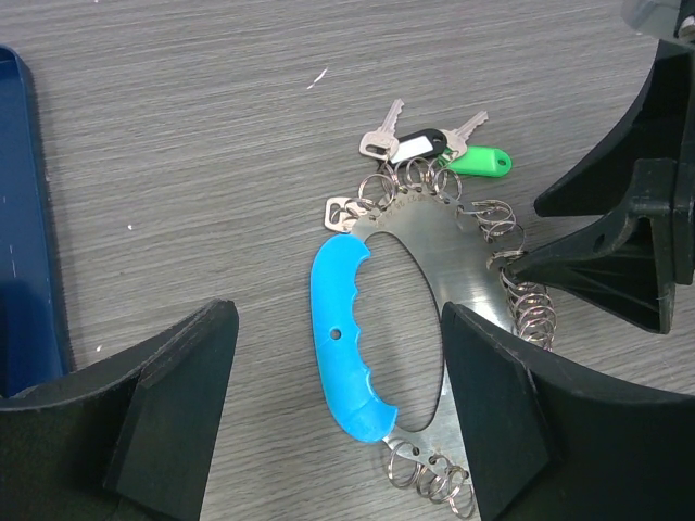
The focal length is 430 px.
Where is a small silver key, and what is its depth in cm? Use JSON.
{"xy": [380, 140], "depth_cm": 28.0}
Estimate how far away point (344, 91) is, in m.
0.294
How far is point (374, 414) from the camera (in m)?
0.223
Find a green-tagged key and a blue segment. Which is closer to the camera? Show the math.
Green-tagged key: at (483, 162), depth ≈ 27.7 cm
Blue segment: at (367, 418), depth ≈ 22.2 cm
Depths: 22.2 < 27.7
Answer: blue segment
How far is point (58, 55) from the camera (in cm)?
29.0
